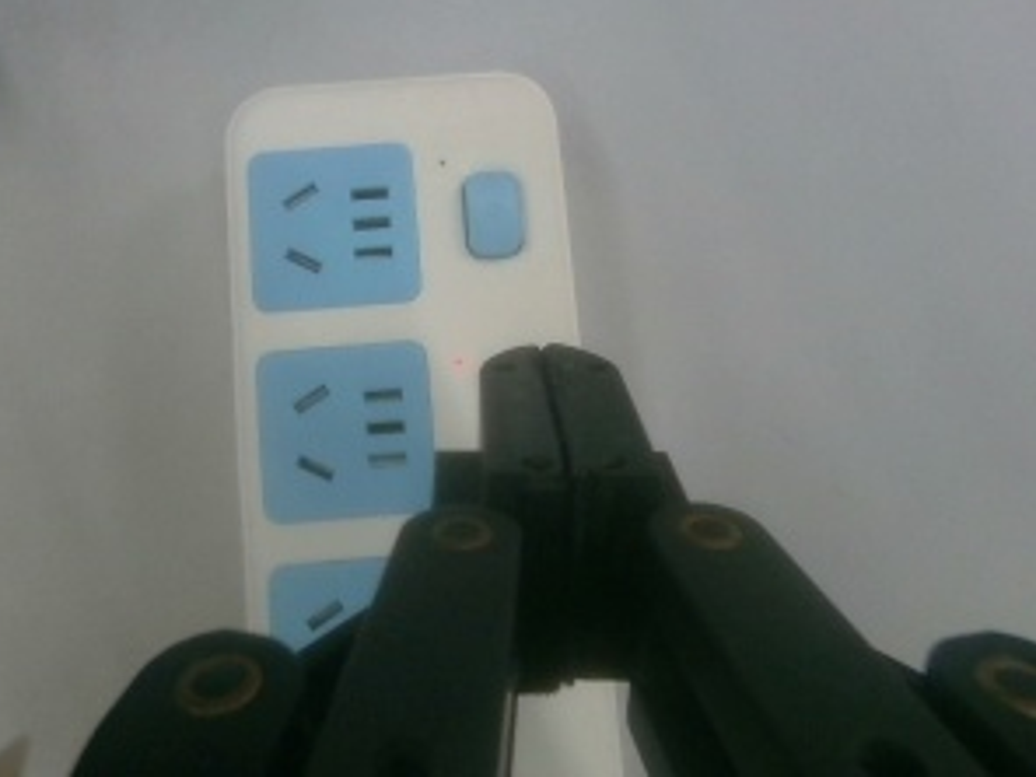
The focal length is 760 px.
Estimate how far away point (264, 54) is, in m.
0.19
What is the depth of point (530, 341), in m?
0.16
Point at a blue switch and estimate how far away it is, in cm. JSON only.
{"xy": [491, 215], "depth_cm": 15.8}
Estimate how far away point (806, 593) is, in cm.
6.3
